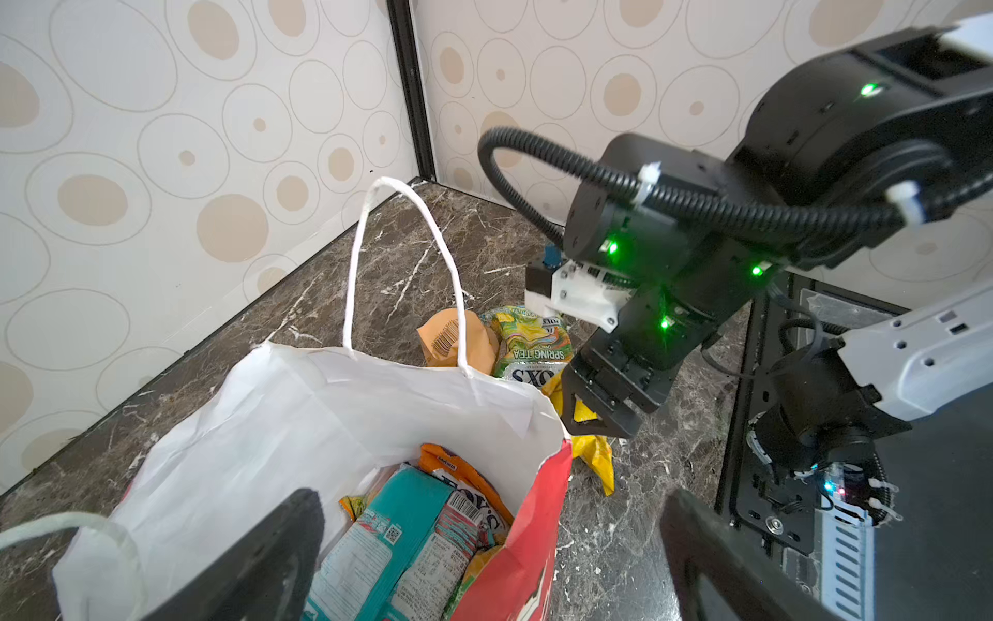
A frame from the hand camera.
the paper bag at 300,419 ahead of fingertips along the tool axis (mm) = 149
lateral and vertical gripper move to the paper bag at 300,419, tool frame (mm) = 149 left and 107 down
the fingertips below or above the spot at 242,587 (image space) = above
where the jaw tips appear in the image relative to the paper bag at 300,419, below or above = below
